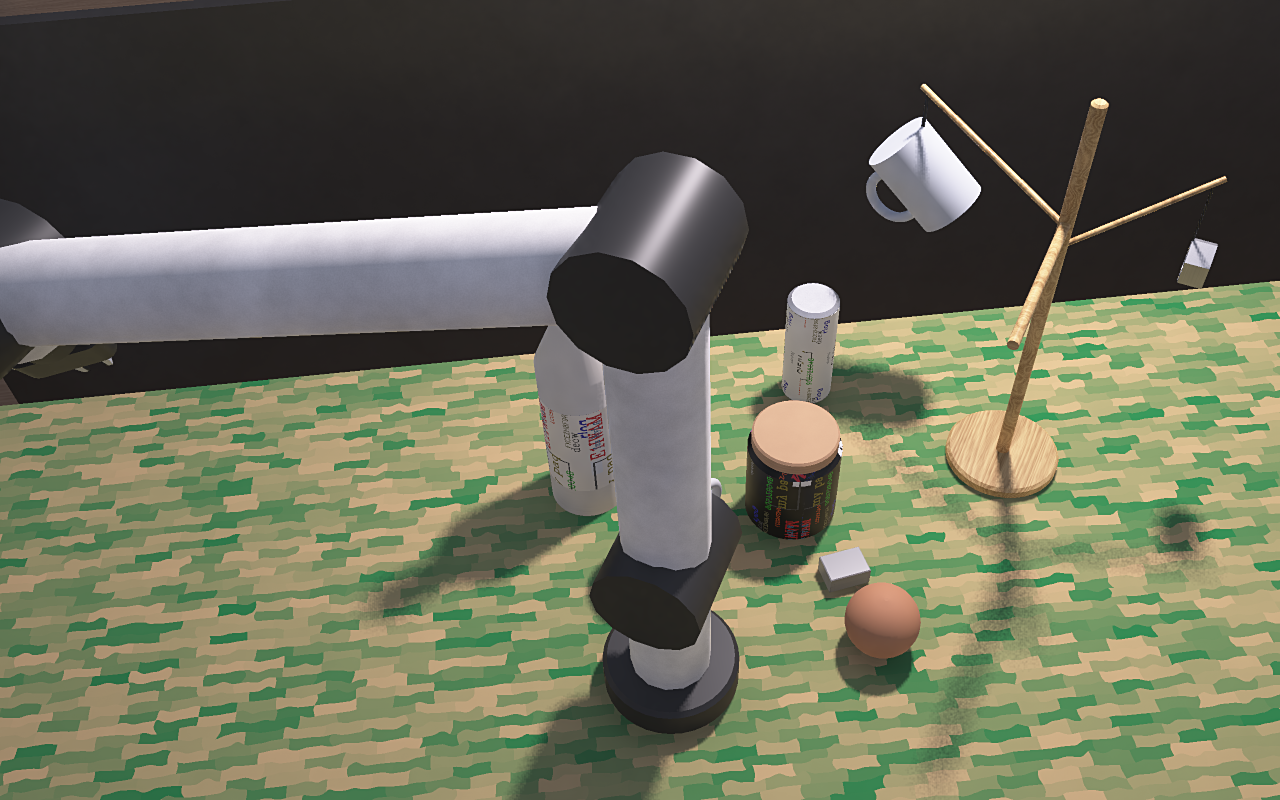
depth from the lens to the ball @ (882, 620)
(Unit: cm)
103.2 centimeters.
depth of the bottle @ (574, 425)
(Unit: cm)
109.9 centimeters.
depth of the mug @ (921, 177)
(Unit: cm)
111.4 centimeters.
